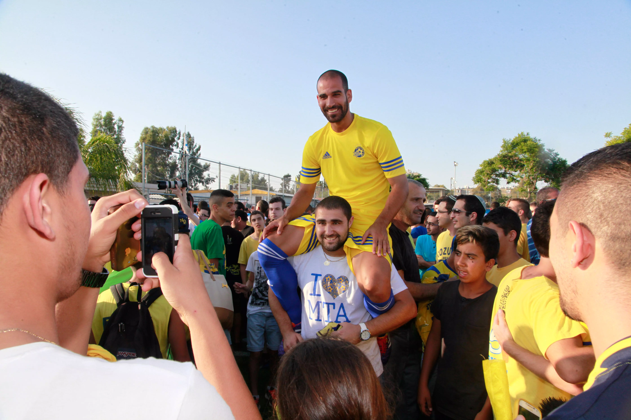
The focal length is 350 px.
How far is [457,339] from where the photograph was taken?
2.92 metres

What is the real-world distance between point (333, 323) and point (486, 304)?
1339 millimetres

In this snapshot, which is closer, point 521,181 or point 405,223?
point 405,223

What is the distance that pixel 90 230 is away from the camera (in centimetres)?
99

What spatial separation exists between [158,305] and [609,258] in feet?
8.84

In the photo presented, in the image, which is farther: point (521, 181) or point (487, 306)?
point (521, 181)

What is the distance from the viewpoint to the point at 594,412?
2.97 feet

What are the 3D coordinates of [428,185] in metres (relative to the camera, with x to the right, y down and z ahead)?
(17.85, -3.83, 55.22)

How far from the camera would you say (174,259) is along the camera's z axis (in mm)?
1212

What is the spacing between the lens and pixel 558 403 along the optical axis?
142cm

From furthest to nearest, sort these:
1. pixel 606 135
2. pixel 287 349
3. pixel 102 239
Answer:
pixel 606 135 → pixel 287 349 → pixel 102 239

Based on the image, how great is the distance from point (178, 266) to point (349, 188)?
230cm

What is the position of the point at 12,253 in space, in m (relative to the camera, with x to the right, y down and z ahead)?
(-0.69, 0.10, 0.80)

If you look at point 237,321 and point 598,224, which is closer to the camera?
point 598,224

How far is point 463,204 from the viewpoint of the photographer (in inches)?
188

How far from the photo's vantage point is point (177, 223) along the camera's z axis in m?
1.34

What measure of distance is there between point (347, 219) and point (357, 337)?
94 centimetres

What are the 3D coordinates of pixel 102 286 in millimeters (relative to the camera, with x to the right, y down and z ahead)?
(-902, 323, 1478)

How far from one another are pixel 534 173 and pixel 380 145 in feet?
168

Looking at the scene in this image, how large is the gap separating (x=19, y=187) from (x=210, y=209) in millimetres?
5317

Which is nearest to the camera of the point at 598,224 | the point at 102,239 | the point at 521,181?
the point at 598,224

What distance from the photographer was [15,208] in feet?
2.61

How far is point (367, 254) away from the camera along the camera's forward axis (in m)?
2.83
